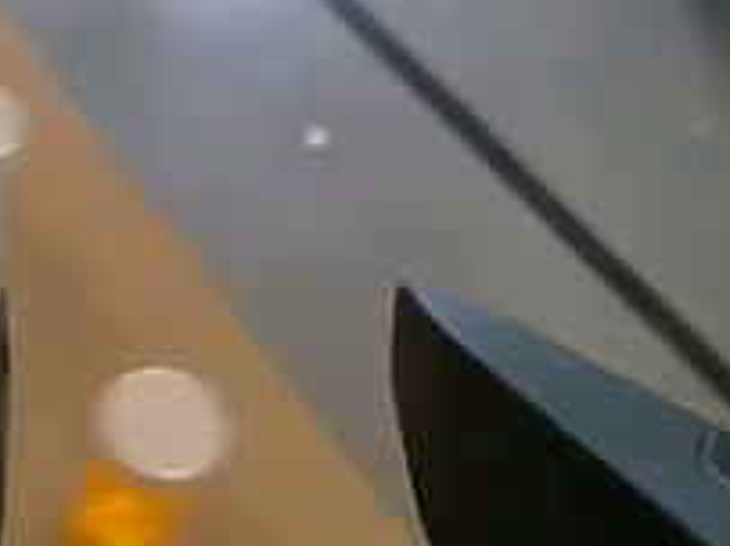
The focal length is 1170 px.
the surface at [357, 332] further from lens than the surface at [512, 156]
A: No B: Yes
A
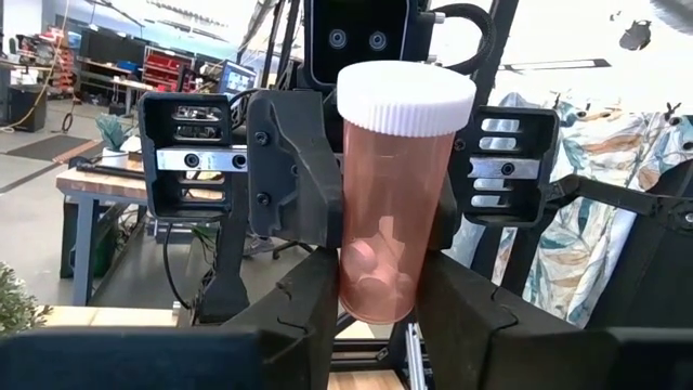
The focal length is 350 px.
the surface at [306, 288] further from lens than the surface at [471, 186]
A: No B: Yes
A
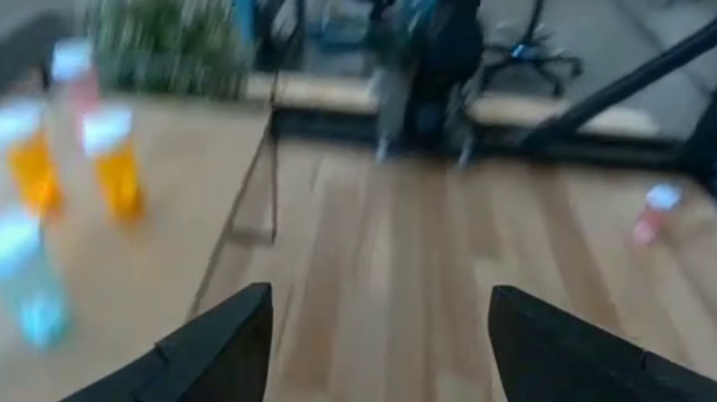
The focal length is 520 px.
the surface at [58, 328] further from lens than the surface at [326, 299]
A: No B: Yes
A
